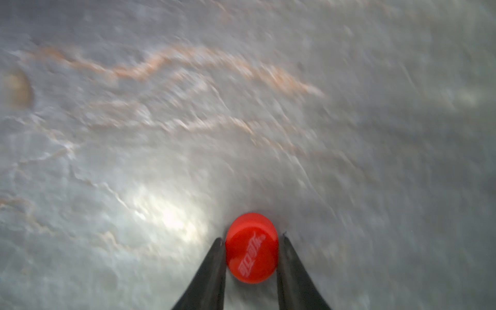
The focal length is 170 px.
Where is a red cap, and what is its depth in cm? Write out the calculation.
Pixel: (252, 241)
Endpoints: (225, 248), (278, 248)
Span in pixels = 278 - 225 = 53 px
Physical span ≈ 2.7 cm
Distance from the camera = focal length * physical span / span in pixels = 170 * 2.7 / 53 = 8.7 cm
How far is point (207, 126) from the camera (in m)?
0.10
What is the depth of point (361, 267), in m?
0.10
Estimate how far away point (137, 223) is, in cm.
10.1
